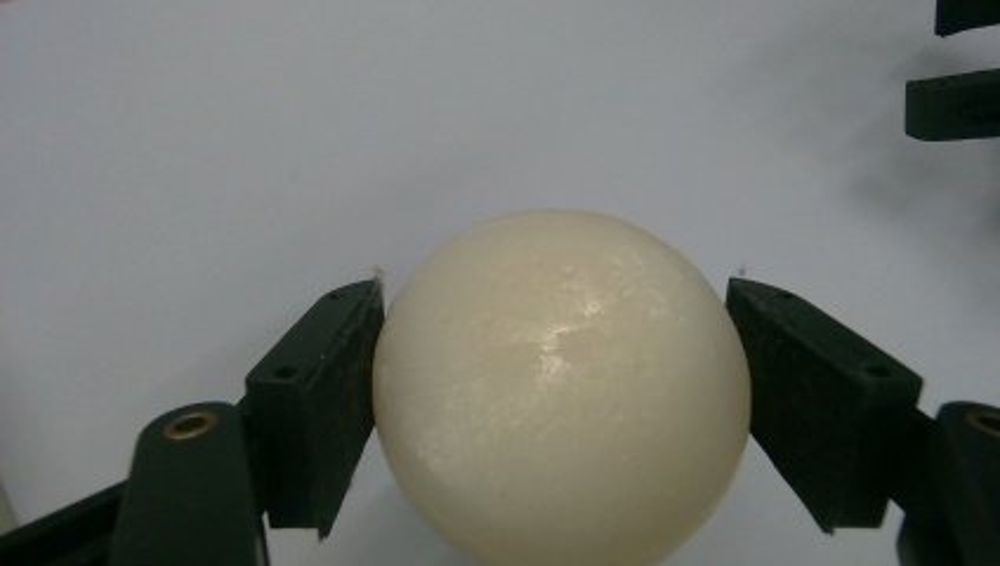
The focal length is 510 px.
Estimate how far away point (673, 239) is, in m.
0.20
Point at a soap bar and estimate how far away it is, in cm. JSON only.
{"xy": [560, 392], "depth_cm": 7.3}
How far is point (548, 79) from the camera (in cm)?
25.1
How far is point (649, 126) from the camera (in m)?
0.24
